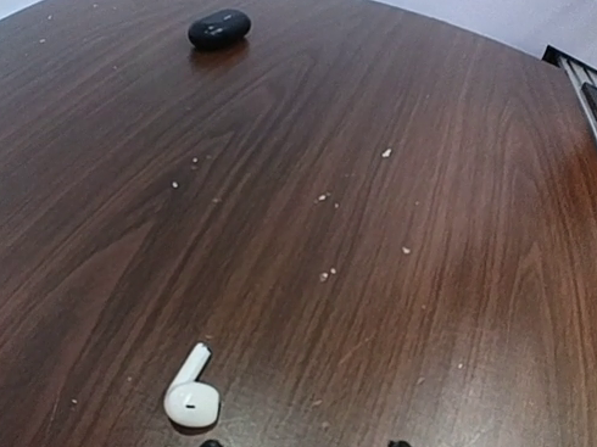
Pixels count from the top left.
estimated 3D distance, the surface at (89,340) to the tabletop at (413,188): 17.8 cm
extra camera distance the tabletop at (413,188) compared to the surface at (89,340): 8.3 cm
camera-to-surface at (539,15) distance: 46.8 cm
